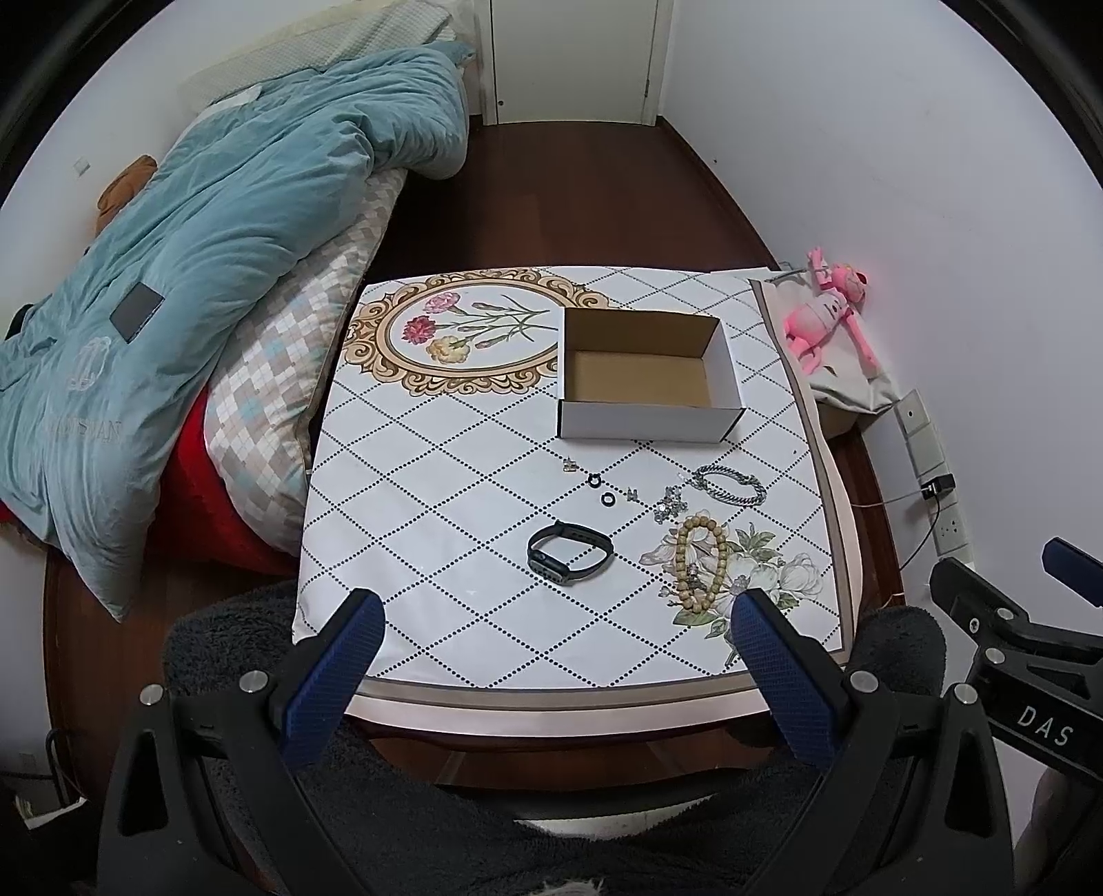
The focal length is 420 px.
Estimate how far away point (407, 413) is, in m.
0.44
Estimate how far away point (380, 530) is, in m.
0.39
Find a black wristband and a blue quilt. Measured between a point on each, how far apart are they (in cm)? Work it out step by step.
Black wristband: pixel (542, 564), depth ~ 37.5 cm
Blue quilt: pixel (262, 182), depth ~ 40.4 cm
Gap across the image ~ 66.1 cm
Depth gap = 40.4 - 37.5 = 2.9 cm
Total distance = sqrt(gap across the image**2 + depth gap**2) = sqrt(66.1**2 + 2.9**2) = 66.2 cm
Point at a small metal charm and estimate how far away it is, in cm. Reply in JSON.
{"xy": [672, 505], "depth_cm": 40.7}
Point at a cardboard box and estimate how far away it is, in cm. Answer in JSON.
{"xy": [638, 374], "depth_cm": 46.6}
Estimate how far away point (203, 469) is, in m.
0.39
